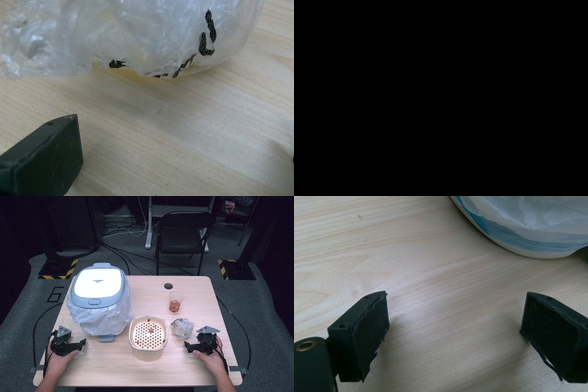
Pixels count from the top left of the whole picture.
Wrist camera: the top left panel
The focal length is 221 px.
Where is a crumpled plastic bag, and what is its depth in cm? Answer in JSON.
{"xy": [145, 28], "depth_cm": 7.4}
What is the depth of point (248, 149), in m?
0.101
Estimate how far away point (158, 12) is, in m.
0.073
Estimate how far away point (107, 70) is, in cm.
12.1
